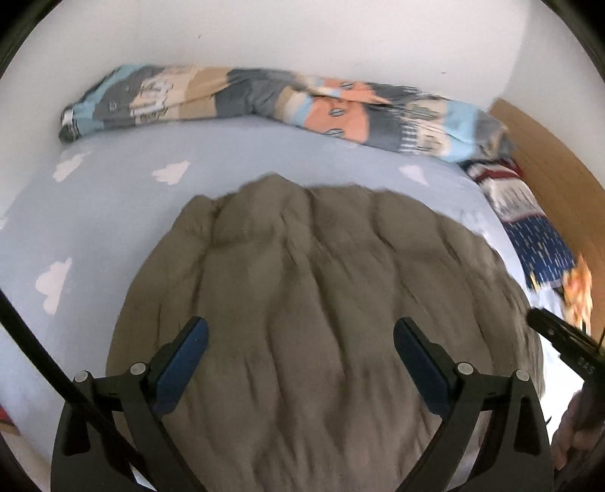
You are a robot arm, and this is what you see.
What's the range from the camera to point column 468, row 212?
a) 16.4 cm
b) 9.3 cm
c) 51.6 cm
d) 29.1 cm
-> c
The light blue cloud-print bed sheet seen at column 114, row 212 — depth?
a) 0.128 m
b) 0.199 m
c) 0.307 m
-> c
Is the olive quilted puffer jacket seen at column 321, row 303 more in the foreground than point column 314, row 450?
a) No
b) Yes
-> a
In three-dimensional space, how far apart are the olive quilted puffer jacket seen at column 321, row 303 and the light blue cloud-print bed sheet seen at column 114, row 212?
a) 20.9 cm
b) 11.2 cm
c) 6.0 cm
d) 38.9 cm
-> d
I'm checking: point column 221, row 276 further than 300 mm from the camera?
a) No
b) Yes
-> a
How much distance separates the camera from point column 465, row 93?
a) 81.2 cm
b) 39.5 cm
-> a
